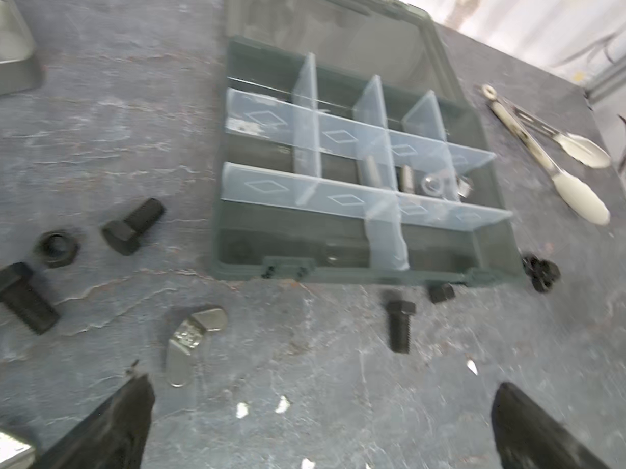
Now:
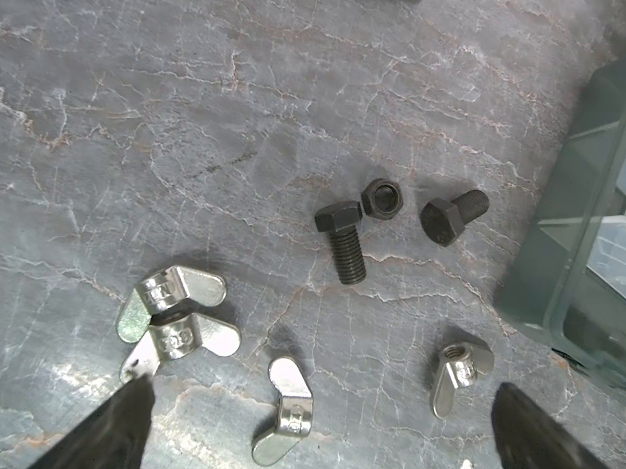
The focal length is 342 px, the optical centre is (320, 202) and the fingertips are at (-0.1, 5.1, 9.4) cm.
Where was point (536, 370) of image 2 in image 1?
[273, 300]
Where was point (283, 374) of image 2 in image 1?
out of view
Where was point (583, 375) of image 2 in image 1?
[314, 282]
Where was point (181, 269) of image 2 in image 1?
out of view
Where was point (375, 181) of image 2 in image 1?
[40, 238]
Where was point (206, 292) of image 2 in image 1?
out of view
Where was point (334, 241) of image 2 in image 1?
[11, 307]
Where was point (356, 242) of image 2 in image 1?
[33, 295]
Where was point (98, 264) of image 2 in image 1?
out of view
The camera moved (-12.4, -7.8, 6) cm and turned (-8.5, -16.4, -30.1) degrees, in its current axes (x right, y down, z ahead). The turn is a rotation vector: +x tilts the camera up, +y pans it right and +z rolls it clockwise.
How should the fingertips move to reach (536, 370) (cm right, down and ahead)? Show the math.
In image 1: (273, 300)
Lens distortion: small
Corrected for the turn = (273, 300) rotated by (8.5, 16.4, 30.1) degrees = (339, 238)
Disparity in x = 339 − 536 = -197 px
Pixels from centre = 339 − 320 = 19 px
Depth = (focal length × move right − pixels from centre × move ahead) ÷ disparity = (342 × (-12.4) − 19 × 6) ÷ (-197) = (-4240.8 − 114) ÷ (-197) = -4354.8 ÷ (-197) = 22.1 cm
Right of the camera ≈ 13.9 cm
Down from the camera ≈ 10.2 cm
From the fingertips = (right, down, depth) − fingertips = (13.9, 10.2, 22.1) − (-0.1, 5.1, 9.4) = (14.0, 5.1, 12.7) cm
Is that point where the fingertips would close? no
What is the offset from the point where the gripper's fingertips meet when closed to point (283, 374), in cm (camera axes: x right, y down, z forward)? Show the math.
In image 1: out of view, so can't triangulate
Depth by eye ≈ 16.9 cm
Right of the camera ≈ -1.8 cm
Down from the camera ≈ 8.0 cm
From the fingertips = (right, down, depth) − fingertips = (-1.8, 8.0, 16.9) − (-0.1, 5.1, 9.4) = (-1.7, 2.9, 7.5) cm
Is that point where the fingertips would close? no
